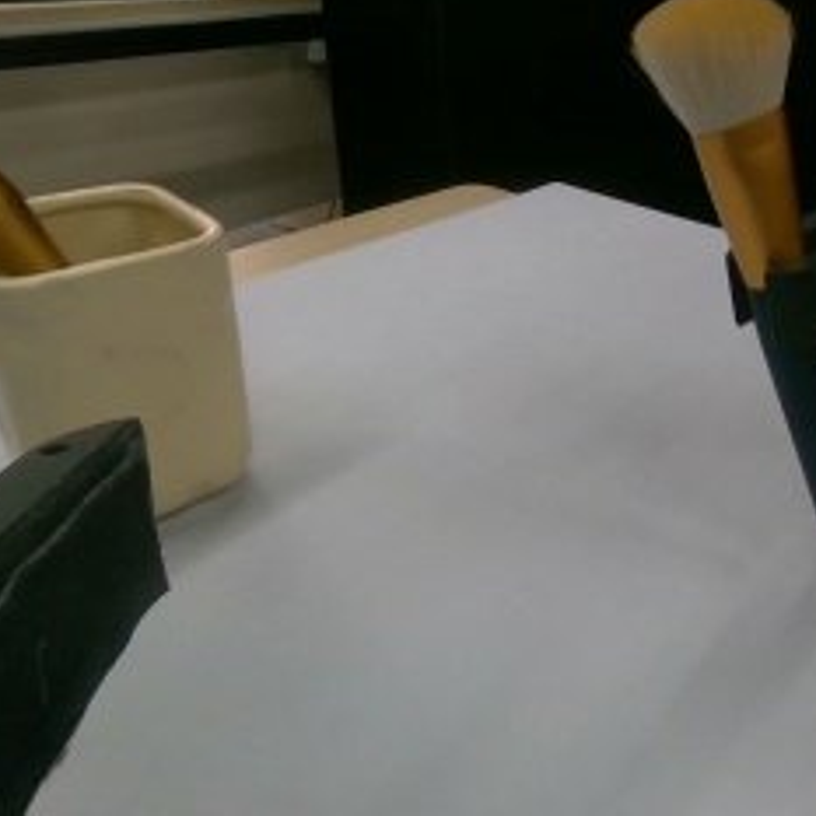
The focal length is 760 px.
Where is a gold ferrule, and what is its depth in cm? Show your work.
Location: (747, 159)
Opposite edges: (738, 127), (780, 265)
Size in the image = sqrt((780 - 738)^2 + (265 - 127)^2) = 144 px
Actual size ≈ 3.8 cm
Depth = focal length * actual size / size in the image = 760 * 3.8 / 144 = 20.1 cm
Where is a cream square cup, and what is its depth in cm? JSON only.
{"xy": [103, 334], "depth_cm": 24.2}
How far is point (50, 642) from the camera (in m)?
0.066
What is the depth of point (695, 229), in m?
0.596
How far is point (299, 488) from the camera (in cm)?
31.6
